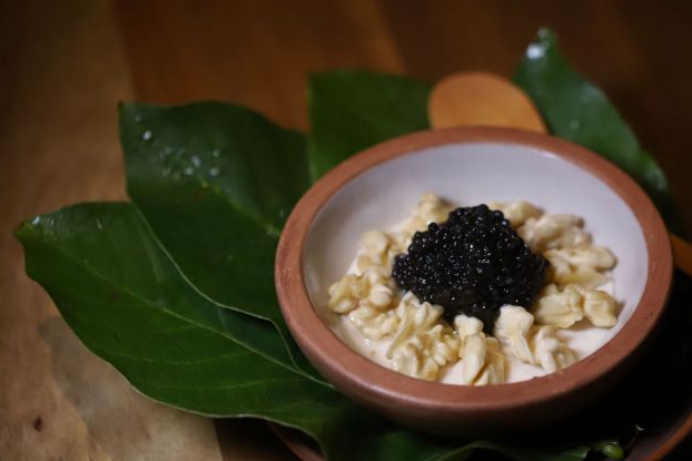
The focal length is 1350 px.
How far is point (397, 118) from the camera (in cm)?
48.4
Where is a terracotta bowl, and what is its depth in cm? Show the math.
Location: (470, 184)
Edge pixels: (276, 271), (670, 264)
Span in pixels = √((670 − 276)² + (271 − 264)²) = 394 px
True span ≈ 11.9 cm
Depth = focal length × true span ÷ span in pixels = 1350 × 11.9 ÷ 394 = 40.8 cm
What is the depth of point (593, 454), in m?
0.37
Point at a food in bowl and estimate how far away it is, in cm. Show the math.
Location: (476, 292)
Edge pixels: (327, 303), (612, 285)
Span in pixels = √((612 − 327)² + (303 − 285)²) = 286 px
True span ≈ 8.3 cm
Depth = focal length × true span ÷ span in pixels = 1350 × 8.3 ÷ 286 = 39.2 cm
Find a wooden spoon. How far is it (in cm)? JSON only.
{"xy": [523, 115], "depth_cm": 48.0}
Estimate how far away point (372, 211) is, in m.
0.43
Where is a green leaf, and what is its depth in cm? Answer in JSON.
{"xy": [225, 354], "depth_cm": 40.5}
